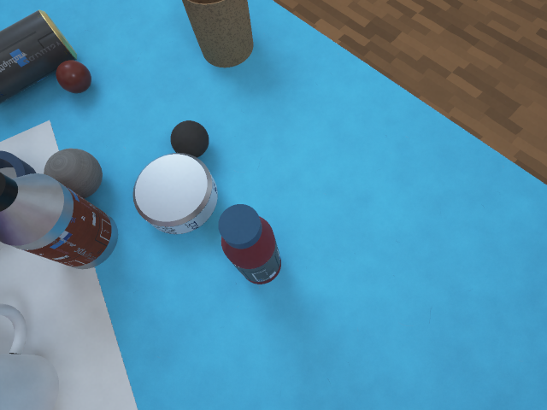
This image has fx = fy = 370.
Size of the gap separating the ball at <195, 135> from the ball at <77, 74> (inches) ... 5.8
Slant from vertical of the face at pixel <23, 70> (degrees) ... 11
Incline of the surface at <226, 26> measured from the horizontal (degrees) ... 89
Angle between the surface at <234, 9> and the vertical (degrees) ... 0
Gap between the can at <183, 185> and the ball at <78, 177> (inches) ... 1.8
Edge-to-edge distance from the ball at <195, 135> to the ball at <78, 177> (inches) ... 3.2
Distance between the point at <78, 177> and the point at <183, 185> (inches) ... 4.3
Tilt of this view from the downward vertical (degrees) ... 22
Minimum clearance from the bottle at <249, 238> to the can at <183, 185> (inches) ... 2.1
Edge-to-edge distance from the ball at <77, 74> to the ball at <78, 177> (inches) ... 3.9
